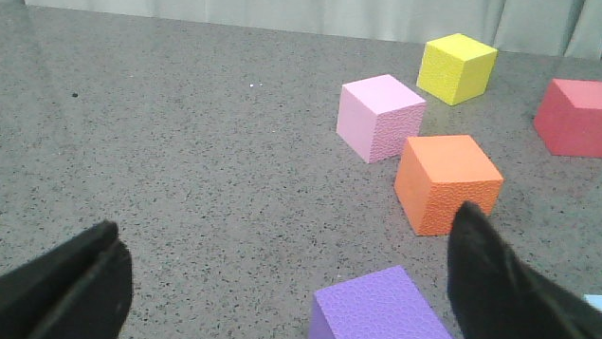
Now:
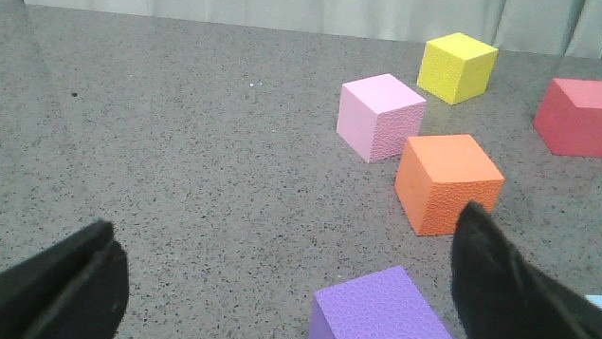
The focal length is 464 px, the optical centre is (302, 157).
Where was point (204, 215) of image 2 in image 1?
[204, 215]
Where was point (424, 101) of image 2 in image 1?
[423, 101]
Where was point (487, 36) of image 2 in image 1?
[487, 37]
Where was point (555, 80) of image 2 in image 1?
[554, 80]
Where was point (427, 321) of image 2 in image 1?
[426, 320]
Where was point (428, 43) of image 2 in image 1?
[428, 44]
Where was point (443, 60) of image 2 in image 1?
[442, 61]
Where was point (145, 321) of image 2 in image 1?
[145, 321]
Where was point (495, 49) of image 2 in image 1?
[494, 50]
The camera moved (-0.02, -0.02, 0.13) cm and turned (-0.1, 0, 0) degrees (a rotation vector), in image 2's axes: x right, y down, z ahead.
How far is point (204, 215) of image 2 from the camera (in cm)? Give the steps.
In image 1: (204, 215)
Lens distortion: small
Corrected for the turn = (204, 215) rotated by (0.1, 0, 0) degrees = (204, 214)
Disparity in y = 214 - 215 = -1 px, too small to triangulate
Estimated depth ~ 39.6 cm
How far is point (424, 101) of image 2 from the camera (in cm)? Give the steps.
In image 1: (423, 101)
Lens distortion: small
Corrected for the turn = (423, 101) rotated by (0.1, 0, 0) degrees = (423, 100)
Disparity in x = 423 - 424 = -1 px, too small to triangulate
Estimated depth ~ 45.4 cm
